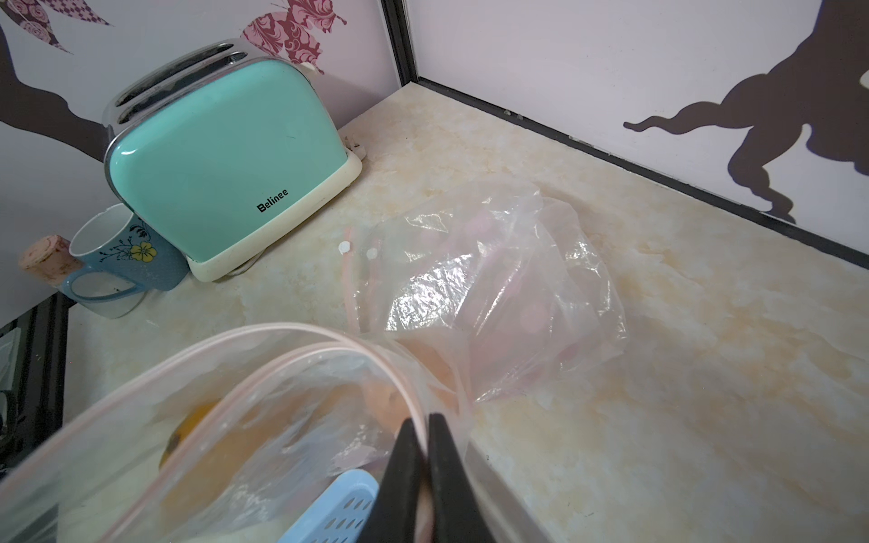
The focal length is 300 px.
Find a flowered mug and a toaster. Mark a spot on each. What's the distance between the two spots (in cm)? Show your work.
Flowered mug: at (116, 244), depth: about 36.7 cm
Toaster: at (227, 155), depth: about 35.3 cm
Offset in the image plane: about 17.3 cm
Depth offset = 36.7 - 35.3 = 1.4 cm
Distance = sqrt(offset in the image plane^2 + depth offset^2) = sqrt(17.3^2 + 1.4^2) = 17.4 cm
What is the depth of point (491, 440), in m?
0.254
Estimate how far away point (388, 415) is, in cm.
11.9
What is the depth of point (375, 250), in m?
0.399
